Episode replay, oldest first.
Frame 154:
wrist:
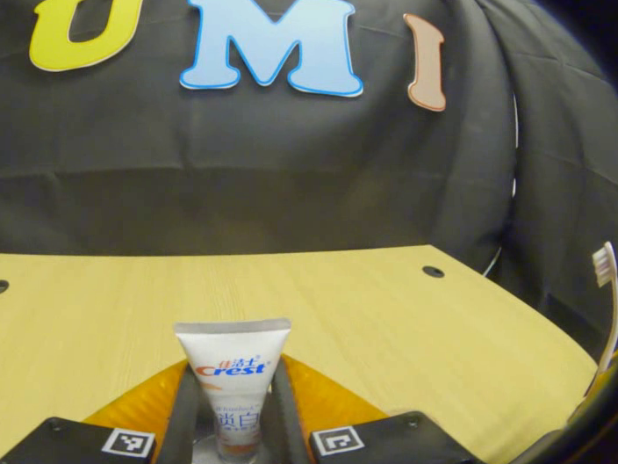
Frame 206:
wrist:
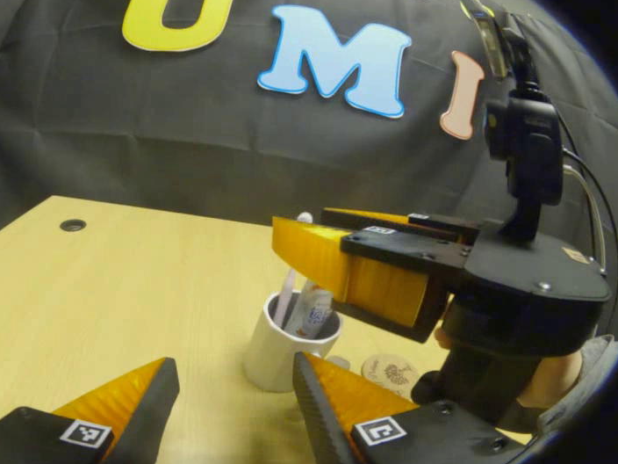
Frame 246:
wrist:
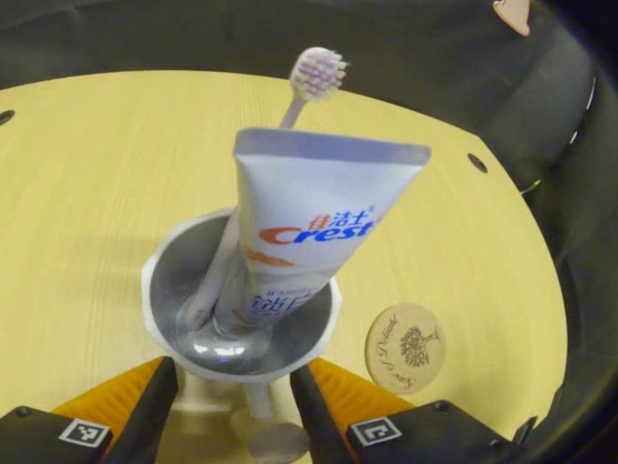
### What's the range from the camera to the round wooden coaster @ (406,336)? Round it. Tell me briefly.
About 25 cm from the camera.

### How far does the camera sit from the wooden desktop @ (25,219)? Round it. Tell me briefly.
Roughly 17 cm from the viewpoint.

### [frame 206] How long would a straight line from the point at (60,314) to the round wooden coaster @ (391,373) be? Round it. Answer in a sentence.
It's about 48 cm.

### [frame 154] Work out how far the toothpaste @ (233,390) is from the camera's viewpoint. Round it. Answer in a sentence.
I'd estimate 10 cm.

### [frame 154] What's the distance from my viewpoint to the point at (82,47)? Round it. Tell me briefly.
32 cm or so.

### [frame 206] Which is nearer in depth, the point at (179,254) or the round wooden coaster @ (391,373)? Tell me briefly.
Going with the round wooden coaster @ (391,373).

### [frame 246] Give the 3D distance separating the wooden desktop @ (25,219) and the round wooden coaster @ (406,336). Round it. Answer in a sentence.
It comes to 40 cm.

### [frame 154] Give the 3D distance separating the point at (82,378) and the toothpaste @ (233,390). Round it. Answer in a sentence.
It's about 23 cm.

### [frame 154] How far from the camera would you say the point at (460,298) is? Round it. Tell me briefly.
52 cm.

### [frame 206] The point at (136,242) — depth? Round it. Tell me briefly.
About 47 cm from the camera.

